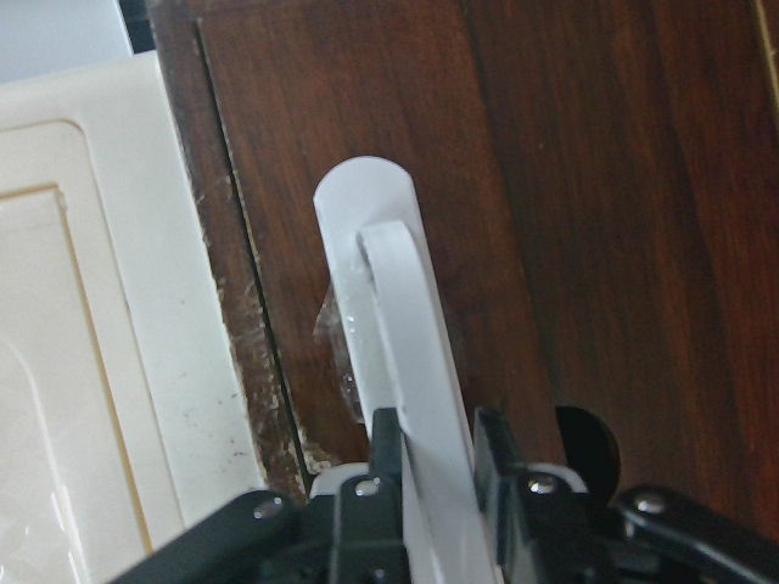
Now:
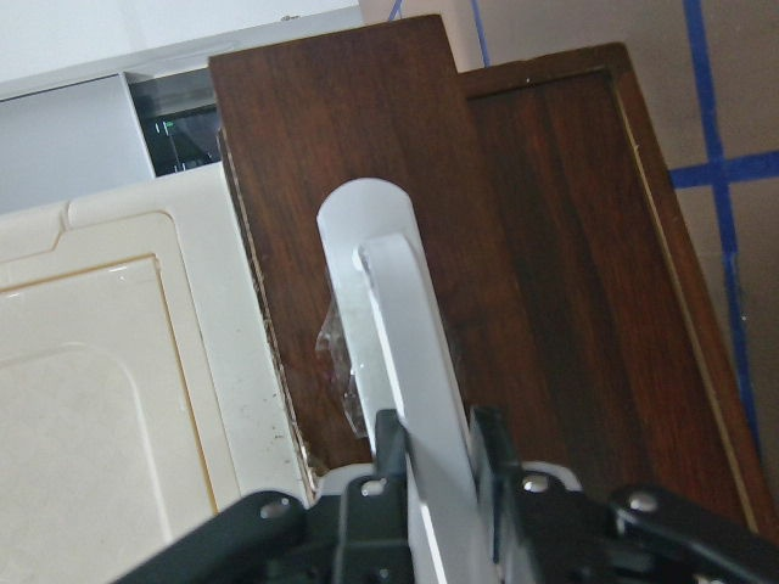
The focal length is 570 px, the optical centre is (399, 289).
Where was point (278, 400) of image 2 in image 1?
[238, 403]
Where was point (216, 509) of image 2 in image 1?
[150, 549]
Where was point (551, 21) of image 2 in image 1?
out of view
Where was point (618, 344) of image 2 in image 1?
[722, 340]
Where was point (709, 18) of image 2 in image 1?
out of view
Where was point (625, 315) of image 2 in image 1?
[734, 299]
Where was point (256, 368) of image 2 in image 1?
[207, 356]
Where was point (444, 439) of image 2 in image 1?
moved
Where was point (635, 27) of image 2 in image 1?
out of view
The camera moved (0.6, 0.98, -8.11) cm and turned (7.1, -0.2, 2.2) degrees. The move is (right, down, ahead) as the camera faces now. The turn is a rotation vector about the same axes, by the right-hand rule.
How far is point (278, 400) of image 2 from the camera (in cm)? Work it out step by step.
Same point in image 1: (238, 403)
Lens distortion: small
Corrected for the turn = (238, 403) rotated by (-7.1, 0.2, -2.2) degrees = (241, 485)
Parallax in y = 485 - 400 = 85 px
Pixels from centre = 485 - 289 = 196 px
Depth = (focal length × move down - pixels from centre × move ahead) / parallax = (570 × 0.98 - 196 × (-8.11)) / 85 = (558.6 - (-1589.56)) / 85 = 2148.16 / 85 = 25.3 cm
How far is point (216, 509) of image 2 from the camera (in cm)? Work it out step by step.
Same point in image 1: (150, 549)
Lens distortion: small
Corrected for the turn = (150, 549) rotated by (-7.1, 0.2, -2.2) degrees = (147, 650)
Parallax in y = 650 - 509 = 141 px
Pixels from centre = 650 - 289 = 361 px
Depth = (focal length × move down - pixels from centre × move ahead) / parallax = (570 × 0.98 - 361 × (-8.11)) / 141 = (558.6 - (-2927.71)) / 141 = 3486.31 / 141 = 24.7 cm
